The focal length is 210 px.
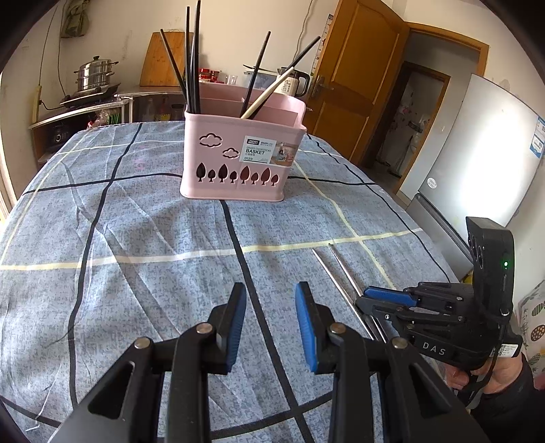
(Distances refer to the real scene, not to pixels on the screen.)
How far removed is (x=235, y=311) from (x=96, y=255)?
0.536ft

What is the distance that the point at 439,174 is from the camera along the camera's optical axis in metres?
0.728

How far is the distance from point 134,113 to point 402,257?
1362mm

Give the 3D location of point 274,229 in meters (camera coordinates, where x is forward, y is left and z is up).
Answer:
(0.246, -0.006, 0.006)

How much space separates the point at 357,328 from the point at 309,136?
0.569 metres

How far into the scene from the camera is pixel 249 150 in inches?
9.18

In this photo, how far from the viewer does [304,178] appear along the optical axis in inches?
14.51

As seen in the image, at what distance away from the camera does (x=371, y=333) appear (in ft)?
0.561

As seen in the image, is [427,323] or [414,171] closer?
[427,323]

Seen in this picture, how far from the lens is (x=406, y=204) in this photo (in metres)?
2.445

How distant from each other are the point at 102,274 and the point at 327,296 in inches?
8.47

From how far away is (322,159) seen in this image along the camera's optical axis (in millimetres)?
479

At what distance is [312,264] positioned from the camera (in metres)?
0.221

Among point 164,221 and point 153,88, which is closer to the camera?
point 164,221

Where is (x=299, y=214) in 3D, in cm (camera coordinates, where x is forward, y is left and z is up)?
(28.0, -4.0, 2.7)

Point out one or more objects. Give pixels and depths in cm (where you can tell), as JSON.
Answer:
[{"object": "door", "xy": [354, 85], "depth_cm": 121.9}, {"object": "pink utensil basket", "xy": [241, 153], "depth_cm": 23.4}, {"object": "steel pot", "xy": [93, 73]}, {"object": "table", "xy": [102, 239], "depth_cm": 16.5}]

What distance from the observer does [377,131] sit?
100.45 inches

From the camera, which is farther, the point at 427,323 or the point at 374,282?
the point at 374,282
